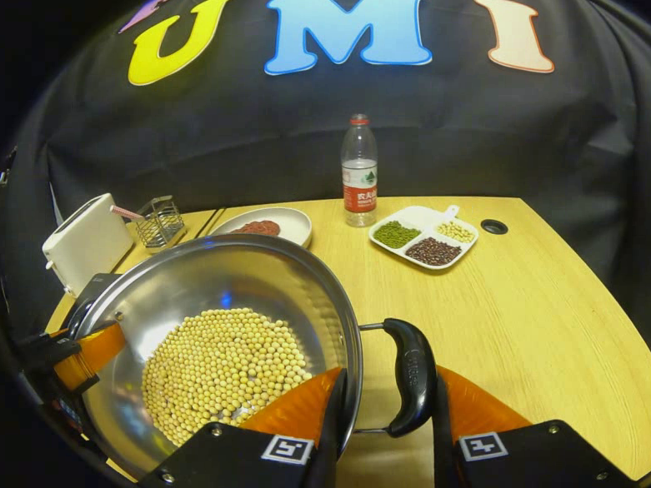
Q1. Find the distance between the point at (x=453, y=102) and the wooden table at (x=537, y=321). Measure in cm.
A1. My estimate is 50.8 centimetres.

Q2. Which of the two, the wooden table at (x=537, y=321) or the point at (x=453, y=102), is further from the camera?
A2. The farther one is the point at (x=453, y=102).

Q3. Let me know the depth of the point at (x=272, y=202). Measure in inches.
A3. Somewhere near 25.6 inches.

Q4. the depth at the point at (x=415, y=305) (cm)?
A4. It's 31.8 centimetres away.

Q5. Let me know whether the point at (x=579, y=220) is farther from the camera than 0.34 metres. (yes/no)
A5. Yes.

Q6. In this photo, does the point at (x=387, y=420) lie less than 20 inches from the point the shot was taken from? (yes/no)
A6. Yes.

